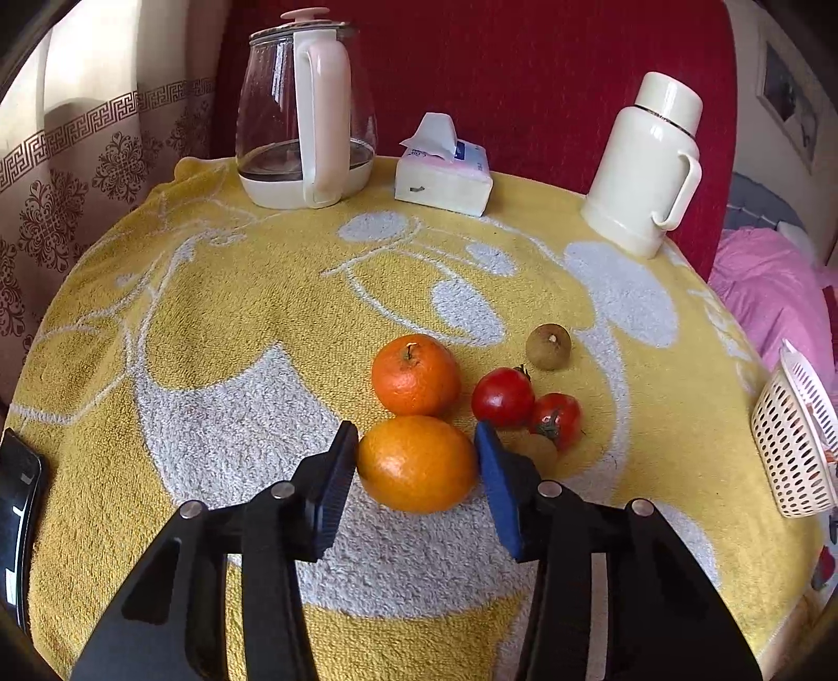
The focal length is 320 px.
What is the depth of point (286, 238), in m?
0.227
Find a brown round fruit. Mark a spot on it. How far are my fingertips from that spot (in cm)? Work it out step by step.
Where the fingertips would meet: pixel (415, 429), depth ≈ 13.1 cm
Brown round fruit: pixel (548, 343), depth ≈ 16.4 cm
Forward = object depth - fingertip depth = 16.4 - 13.1 = 3.3 cm
Right of the fingertips ≈ 7.2 cm
Down from the fingertips ≈ -3.5 cm
Total distance = √(forward² + right² + down²) = √(3.3² + 7.2² + (-3.5)²) = 8.7 cm
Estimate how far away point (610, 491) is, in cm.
12.8
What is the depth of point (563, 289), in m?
0.230
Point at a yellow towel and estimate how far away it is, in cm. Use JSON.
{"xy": [205, 351], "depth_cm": 15.1}
